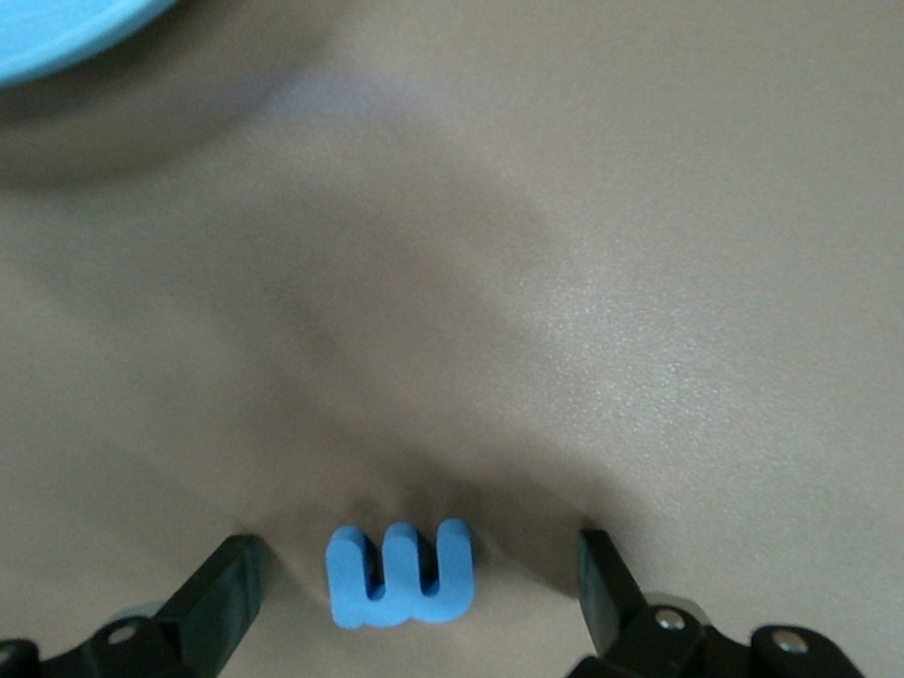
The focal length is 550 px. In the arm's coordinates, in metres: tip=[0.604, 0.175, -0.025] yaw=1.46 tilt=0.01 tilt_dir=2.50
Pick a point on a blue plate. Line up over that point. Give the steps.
Blue plate: at (48, 36)
Spot straight below the gripper: (419, 540)
Offset right in the picture ≈ -0.070 m
Offset up in the picture ≈ 0.127 m
Picture right, in the arm's axes = (cos(yaw), sin(yaw)) = (cos(1.46), sin(1.46)) = (0.111, 0.994)
Picture up, in the arm's axes = (-sin(yaw), cos(yaw)) = (-0.994, 0.111)
Move = offset right * picture right + offset up * picture up = -0.070 * (0.111, 0.994) + 0.127 * (-0.994, 0.111) = (-0.134, -0.055) m
New position = tip + move = (0.604, 0.175) + (-0.134, -0.055) = (0.470, 0.120) m
Distance to move = sqrt((-0.134)^2 + (-0.055)^2) = 0.145 m
Lined up before the move (within 0.02 m)? 0.145 >= 0.02, so no
